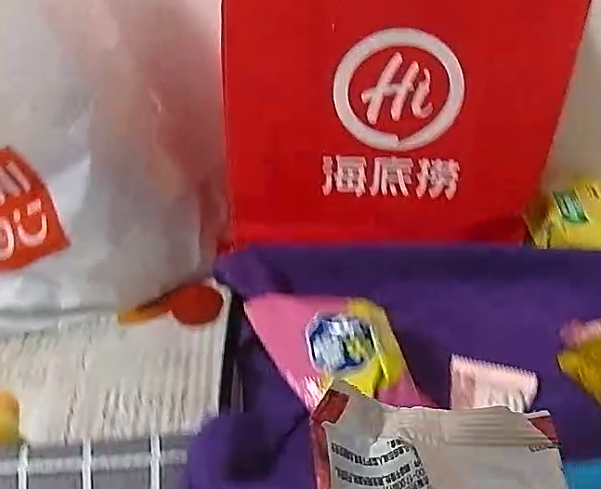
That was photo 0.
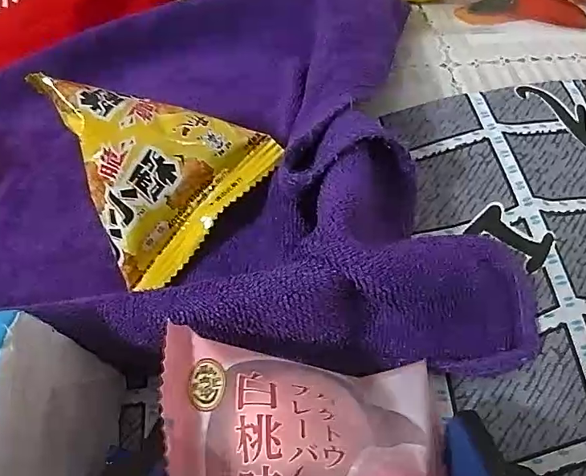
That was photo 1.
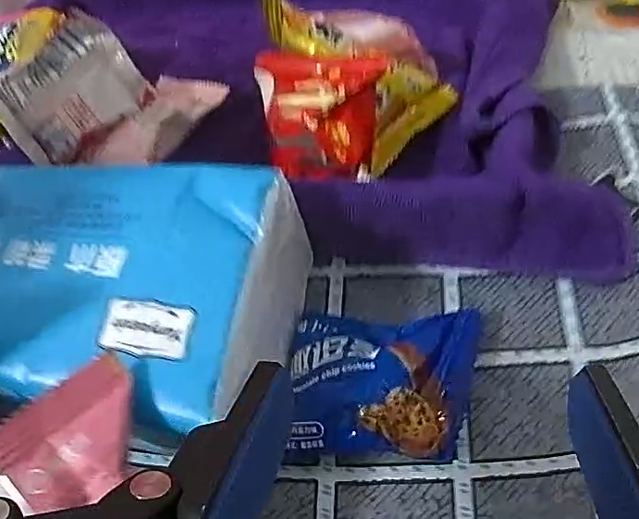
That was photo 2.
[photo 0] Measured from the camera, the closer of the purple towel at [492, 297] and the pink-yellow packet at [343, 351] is the pink-yellow packet.
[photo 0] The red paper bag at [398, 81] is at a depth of 357 millimeters.
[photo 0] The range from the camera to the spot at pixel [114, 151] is 348 millimeters.
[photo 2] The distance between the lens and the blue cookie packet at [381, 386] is 172 millimeters.
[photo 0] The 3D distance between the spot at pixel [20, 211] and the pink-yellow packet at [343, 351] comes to 233 millimeters.
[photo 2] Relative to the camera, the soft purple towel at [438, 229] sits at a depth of 195 millimeters.
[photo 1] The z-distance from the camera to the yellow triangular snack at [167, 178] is 159 millimeters.
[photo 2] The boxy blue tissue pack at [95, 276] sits 159 millimeters from the camera.
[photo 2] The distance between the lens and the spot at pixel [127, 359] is 143 millimeters.
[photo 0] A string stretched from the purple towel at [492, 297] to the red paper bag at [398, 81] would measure 177 millimeters.
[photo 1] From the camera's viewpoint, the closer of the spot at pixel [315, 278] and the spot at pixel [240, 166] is the spot at pixel [315, 278].
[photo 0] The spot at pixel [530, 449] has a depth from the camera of 115 millimeters.
